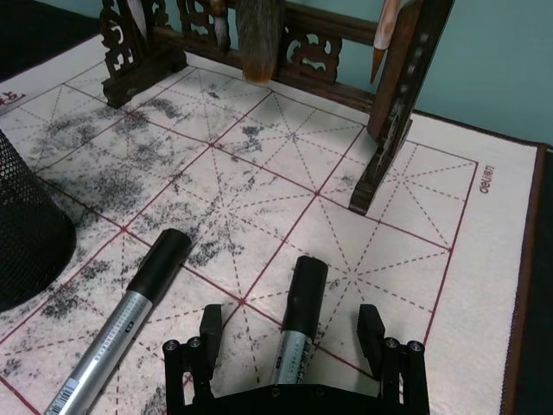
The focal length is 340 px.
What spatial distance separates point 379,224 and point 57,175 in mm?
249

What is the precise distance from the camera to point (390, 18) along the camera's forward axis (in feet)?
0.602

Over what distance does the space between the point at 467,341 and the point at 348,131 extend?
188 millimetres

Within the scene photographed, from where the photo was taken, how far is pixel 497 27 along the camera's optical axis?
0.263 m

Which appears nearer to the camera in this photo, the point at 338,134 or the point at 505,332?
the point at 505,332

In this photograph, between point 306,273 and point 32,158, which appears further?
point 32,158

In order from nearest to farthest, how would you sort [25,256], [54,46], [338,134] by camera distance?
[25,256] → [338,134] → [54,46]

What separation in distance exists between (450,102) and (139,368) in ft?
1.075

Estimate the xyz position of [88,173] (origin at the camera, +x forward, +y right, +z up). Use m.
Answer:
(0.267, -0.150, 0.028)

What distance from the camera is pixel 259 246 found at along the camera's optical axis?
0.737 ft

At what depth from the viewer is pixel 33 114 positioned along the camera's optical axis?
0.315 m

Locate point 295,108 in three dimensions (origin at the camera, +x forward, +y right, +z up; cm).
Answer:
(32.3, 1.7, 9.5)

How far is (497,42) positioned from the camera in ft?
0.883

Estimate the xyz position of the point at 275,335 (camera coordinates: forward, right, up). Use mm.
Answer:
(189, -1, -71)

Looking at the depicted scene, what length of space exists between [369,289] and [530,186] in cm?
16.1

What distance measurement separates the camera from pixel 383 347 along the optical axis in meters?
0.137

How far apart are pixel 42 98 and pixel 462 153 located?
395mm

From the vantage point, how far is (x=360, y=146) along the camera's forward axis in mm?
289

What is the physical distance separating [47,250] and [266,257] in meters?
0.131

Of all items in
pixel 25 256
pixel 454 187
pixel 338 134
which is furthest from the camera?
pixel 338 134

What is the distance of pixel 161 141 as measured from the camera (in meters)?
0.292

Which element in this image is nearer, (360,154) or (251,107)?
(360,154)

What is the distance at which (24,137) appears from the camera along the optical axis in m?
0.295
